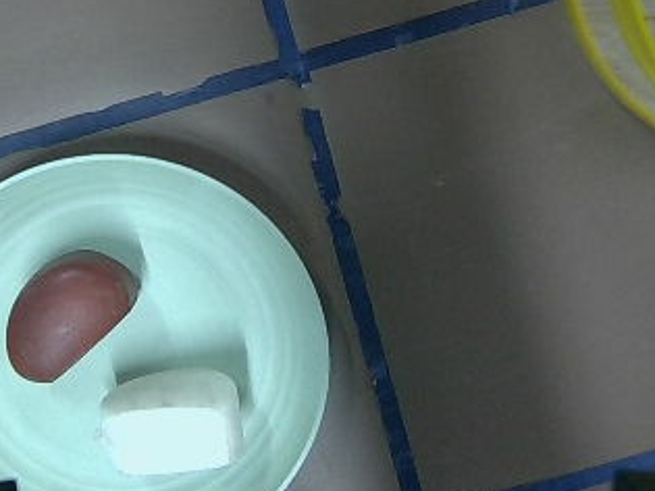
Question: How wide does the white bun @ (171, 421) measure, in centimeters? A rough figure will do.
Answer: 6 centimeters

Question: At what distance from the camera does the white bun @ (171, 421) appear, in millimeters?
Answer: 430 millimeters

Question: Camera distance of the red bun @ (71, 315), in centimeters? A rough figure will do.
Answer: 43 centimeters

